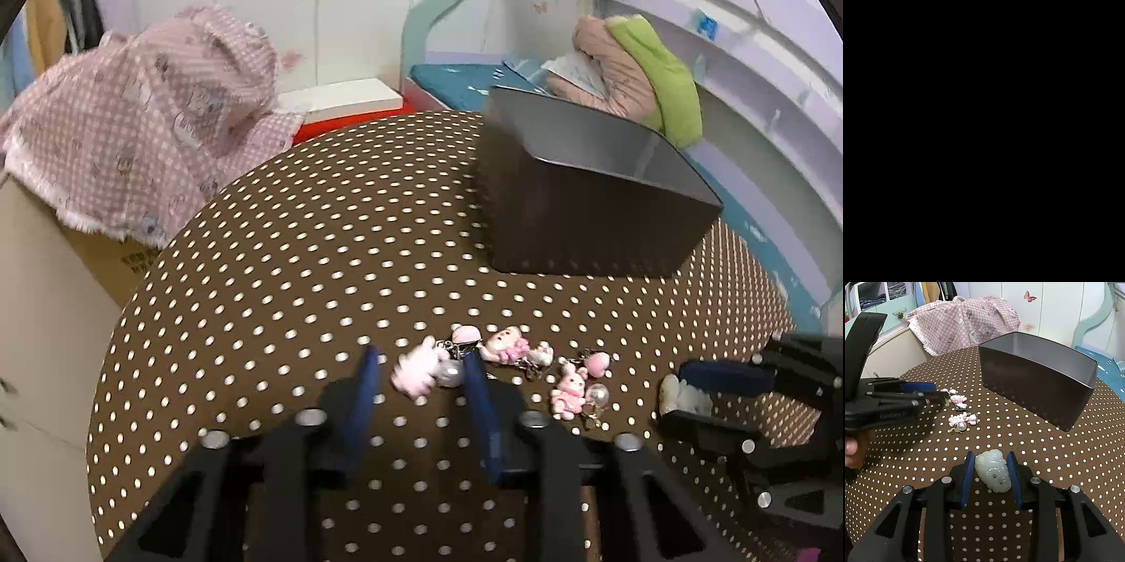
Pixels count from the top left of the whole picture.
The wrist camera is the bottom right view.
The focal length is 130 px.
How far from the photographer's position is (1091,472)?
10.3 centimetres

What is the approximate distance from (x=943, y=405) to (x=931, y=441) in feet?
0.19

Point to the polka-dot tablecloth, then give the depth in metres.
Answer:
(1076, 465), 0.112 metres

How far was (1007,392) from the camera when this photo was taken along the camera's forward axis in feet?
0.56

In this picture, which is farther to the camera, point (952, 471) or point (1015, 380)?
point (1015, 380)

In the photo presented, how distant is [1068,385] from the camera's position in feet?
0.33

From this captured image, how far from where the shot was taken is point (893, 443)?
150mm

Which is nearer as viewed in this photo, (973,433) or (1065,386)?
(1065,386)

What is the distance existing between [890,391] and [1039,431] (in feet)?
0.68

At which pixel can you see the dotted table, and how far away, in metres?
[1087,453], 0.117 metres

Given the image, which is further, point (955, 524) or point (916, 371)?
point (916, 371)

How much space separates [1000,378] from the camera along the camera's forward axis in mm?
161

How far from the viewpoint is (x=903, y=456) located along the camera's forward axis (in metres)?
0.14

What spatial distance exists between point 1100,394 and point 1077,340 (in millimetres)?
1288

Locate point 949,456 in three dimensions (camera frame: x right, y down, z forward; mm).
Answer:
(-38, 37, 135)

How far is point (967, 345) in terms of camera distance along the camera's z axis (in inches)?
26.74

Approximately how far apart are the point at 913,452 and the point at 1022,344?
230 millimetres

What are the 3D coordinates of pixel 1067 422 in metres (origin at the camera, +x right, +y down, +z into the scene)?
(0.091, 0.001, 0.127)

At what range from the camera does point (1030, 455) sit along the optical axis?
127 millimetres
